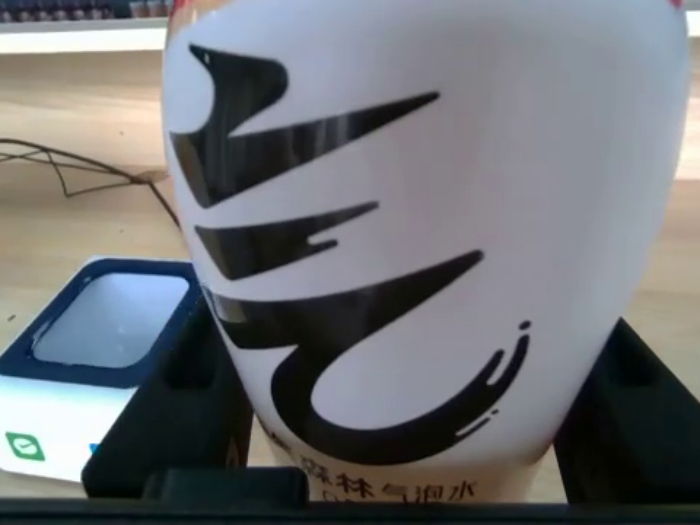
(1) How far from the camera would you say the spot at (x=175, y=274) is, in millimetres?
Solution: 286 mm.
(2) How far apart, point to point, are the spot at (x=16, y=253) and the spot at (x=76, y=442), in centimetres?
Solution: 32.2 cm.
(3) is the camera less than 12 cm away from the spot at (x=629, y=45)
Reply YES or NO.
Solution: YES.
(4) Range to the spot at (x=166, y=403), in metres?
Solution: 0.077 m.
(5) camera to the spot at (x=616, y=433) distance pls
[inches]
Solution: 2.8 in.
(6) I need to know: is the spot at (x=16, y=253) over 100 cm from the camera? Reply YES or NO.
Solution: NO.
